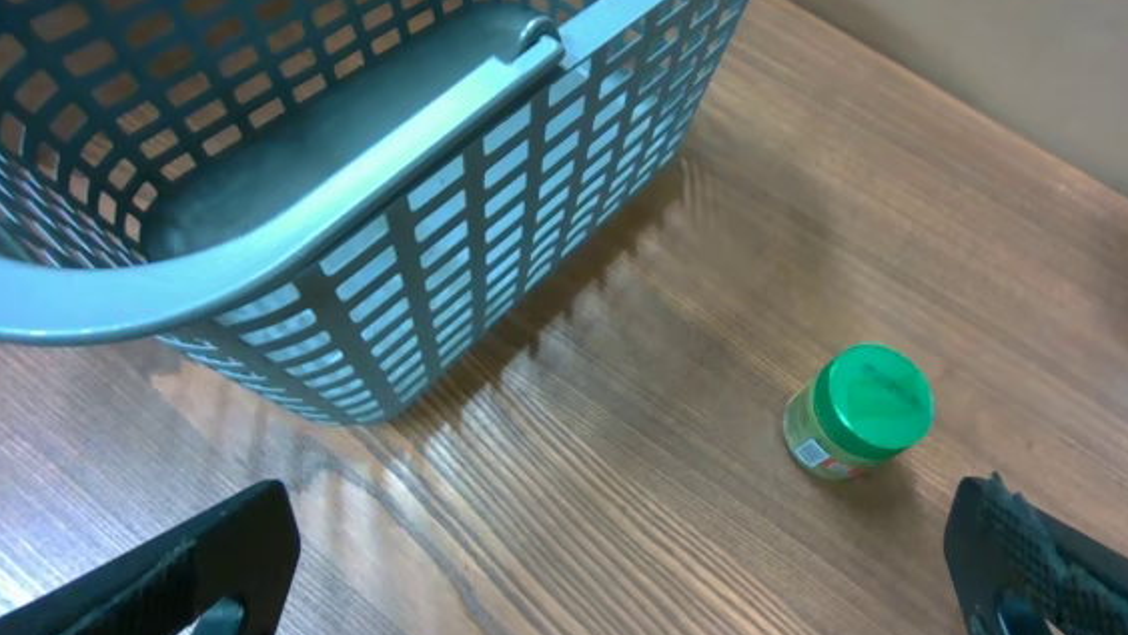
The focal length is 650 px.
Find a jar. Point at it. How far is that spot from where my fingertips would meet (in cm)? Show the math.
Where the fingertips would meet: pixel (618, 516), depth ≈ 9.5 cm
Jar: pixel (860, 413), depth ≈ 37.5 cm
Ahead = object depth − fingertip depth = 37.5 − 9.5 = 28.0 cm
Right of the fingertips ≈ 13.7 cm
Down from the fingertips ≈ 4.0 cm
Total distance = √(ahead² + right² + down²) = √(28.0² + 13.7² + 4.0²) = 31.4 cm
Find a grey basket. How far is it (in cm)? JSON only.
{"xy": [327, 117], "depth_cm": 51.1}
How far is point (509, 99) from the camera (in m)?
0.205
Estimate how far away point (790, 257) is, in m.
0.525
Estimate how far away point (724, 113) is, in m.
0.595
